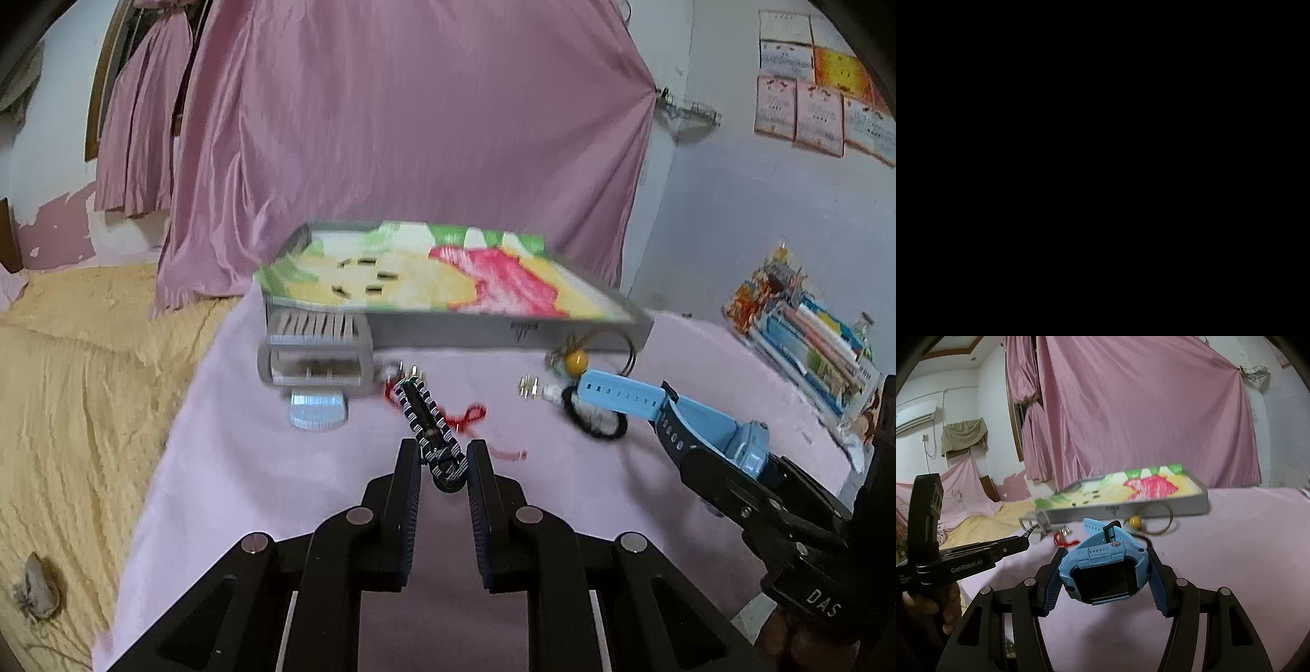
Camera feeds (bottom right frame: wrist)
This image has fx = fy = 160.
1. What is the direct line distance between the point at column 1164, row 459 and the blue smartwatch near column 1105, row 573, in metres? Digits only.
1.036
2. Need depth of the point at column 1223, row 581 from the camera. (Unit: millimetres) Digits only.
113
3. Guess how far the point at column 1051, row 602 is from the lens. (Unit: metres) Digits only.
0.069
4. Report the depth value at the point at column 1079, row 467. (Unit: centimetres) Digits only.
107.8
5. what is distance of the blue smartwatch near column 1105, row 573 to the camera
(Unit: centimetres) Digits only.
8.5
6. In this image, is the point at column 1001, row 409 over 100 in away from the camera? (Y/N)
N.
